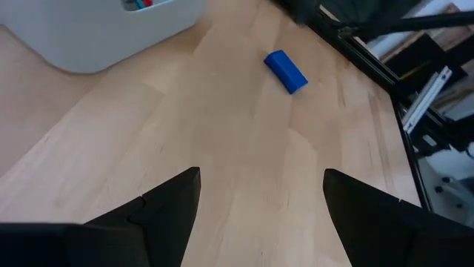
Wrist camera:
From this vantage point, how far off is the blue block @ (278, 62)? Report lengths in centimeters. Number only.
33.1
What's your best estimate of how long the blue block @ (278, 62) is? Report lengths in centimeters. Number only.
6.2
